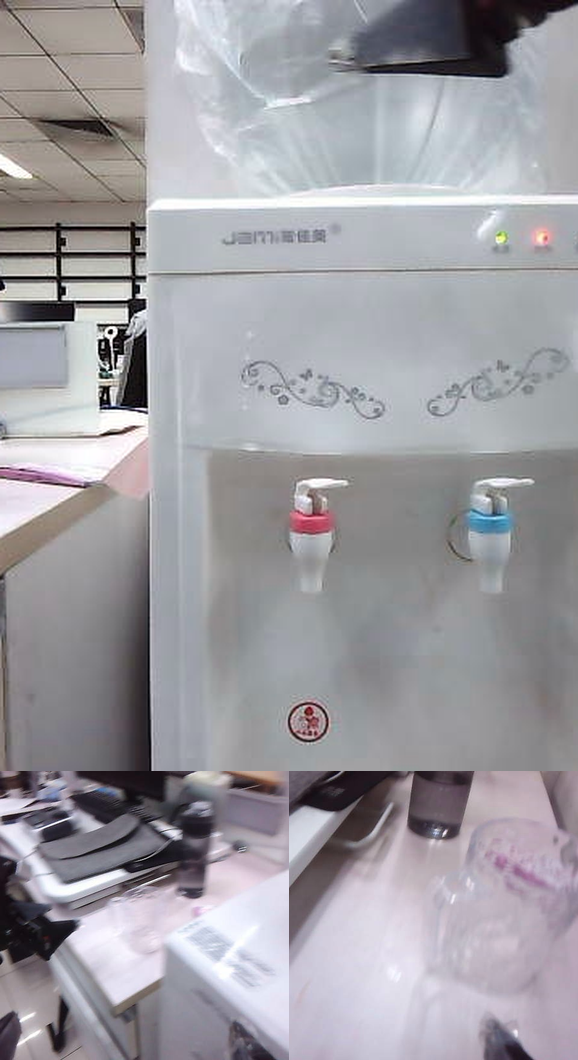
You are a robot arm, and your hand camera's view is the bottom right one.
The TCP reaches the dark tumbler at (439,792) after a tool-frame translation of 5.3 centimetres right, 2.8 centimetres up and 30.8 centimetres forward.
